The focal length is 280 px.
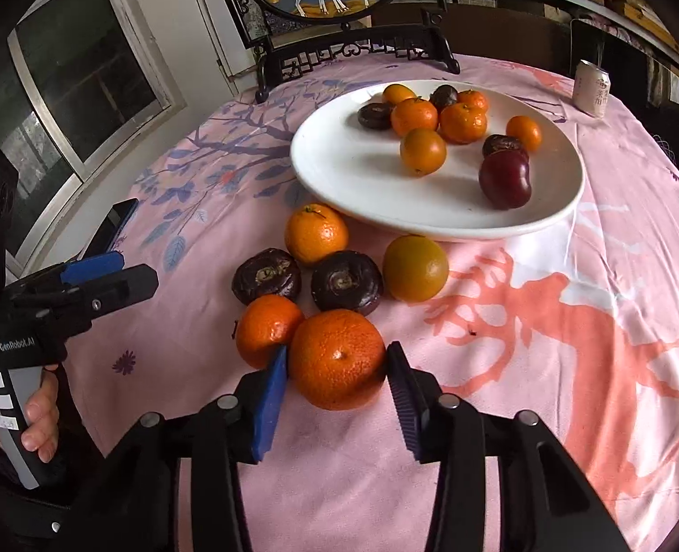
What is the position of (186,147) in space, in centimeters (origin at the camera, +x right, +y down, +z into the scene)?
(-27.3, -23.0, 39.9)

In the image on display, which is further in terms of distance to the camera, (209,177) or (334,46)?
(334,46)

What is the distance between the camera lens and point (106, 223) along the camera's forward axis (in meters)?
0.32

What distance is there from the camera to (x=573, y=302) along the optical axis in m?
0.12

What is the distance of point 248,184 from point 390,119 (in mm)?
154

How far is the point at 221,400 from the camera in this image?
0.247 feet

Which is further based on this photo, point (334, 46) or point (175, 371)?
point (334, 46)

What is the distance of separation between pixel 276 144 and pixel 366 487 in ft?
1.10

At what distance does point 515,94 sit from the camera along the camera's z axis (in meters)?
0.28

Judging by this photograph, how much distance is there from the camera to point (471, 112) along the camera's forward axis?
192 mm

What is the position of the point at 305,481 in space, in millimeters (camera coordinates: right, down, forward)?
(-17, 102, 109)

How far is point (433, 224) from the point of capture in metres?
0.17

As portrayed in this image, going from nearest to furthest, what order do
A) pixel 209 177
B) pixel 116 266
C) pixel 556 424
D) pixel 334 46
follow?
pixel 556 424
pixel 116 266
pixel 209 177
pixel 334 46

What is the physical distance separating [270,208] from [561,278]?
0.23 m

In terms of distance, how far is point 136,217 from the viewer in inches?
11.99

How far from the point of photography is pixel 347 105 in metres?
0.27

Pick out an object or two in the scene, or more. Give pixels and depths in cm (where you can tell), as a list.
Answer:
- red plum (505,184): 14.6 cm
- white plate (344,166): 22.7 cm
- drink can (593,88)

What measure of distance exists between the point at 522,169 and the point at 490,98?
0.553 feet
